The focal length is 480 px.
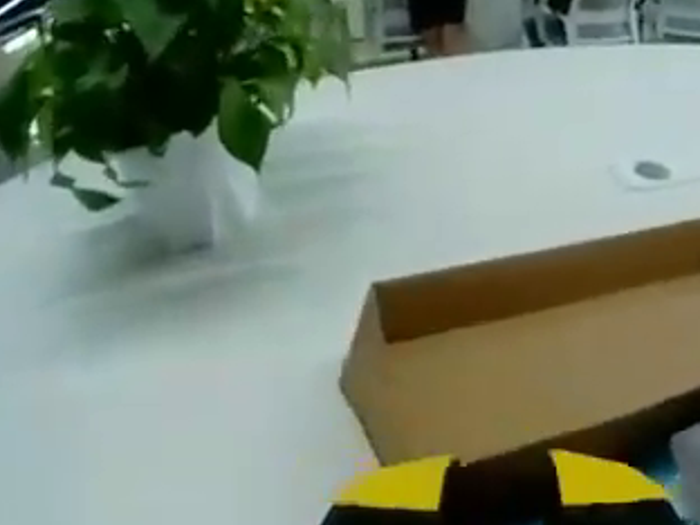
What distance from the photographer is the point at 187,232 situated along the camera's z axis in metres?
0.482

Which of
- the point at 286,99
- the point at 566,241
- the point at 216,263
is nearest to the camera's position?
the point at 566,241

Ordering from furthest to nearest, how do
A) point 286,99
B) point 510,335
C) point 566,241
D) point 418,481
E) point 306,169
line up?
point 306,169 > point 286,99 > point 566,241 > point 510,335 > point 418,481

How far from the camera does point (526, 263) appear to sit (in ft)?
0.932

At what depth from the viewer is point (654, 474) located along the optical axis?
0.153m

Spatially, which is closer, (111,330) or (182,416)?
(182,416)

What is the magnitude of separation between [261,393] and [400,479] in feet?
0.770

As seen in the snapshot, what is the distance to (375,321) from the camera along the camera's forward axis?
0.880ft

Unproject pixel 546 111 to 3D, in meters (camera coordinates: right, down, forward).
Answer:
(0.263, -0.213, 0.591)

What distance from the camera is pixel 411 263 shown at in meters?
0.388

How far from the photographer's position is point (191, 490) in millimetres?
266

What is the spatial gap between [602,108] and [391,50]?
255.0 cm

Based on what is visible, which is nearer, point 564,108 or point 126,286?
point 126,286

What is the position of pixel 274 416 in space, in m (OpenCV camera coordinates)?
(-0.054, 0.098, 0.299)

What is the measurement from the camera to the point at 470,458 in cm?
16.1

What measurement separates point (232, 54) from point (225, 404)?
0.281 metres

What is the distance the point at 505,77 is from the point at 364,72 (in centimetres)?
30.1

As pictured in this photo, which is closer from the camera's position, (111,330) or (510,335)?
(510,335)

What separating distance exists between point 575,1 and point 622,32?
0.428m

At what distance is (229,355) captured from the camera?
13.89 inches

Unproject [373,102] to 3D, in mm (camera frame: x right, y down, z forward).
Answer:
(29, -259, 744)

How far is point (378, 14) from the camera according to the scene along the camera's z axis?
271.5 centimetres

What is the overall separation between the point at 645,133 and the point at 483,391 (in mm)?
465
